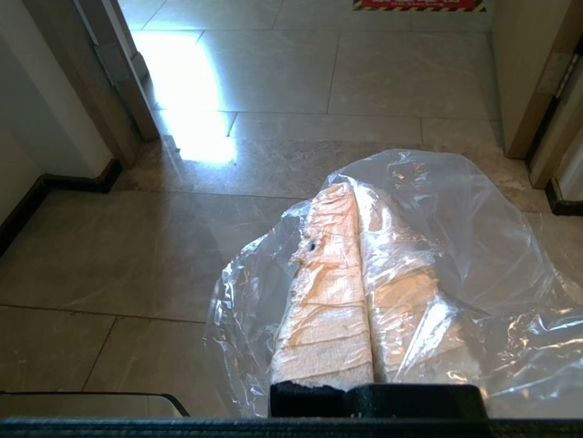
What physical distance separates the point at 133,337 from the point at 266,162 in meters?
0.576

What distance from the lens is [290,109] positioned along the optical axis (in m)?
1.318

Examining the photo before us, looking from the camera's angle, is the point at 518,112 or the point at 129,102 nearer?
the point at 518,112

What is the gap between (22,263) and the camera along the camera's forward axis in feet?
3.252

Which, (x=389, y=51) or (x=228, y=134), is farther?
(x=389, y=51)

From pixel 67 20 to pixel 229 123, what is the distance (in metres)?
0.505

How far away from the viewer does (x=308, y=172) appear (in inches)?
43.79

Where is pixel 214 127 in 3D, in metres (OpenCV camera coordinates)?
(-0.247, -0.294, 1.286)

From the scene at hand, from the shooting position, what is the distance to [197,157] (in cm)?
119.4

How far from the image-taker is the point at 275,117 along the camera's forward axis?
1298mm

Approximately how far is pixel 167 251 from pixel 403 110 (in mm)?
850

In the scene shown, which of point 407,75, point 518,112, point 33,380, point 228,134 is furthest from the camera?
point 407,75

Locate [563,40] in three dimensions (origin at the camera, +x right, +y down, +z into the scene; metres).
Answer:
(0.594, -0.391, 0.813)

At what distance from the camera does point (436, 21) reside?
5.496ft

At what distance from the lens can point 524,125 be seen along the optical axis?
3.226 feet

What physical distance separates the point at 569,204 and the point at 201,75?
129.2cm

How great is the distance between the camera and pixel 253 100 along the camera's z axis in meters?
1.368
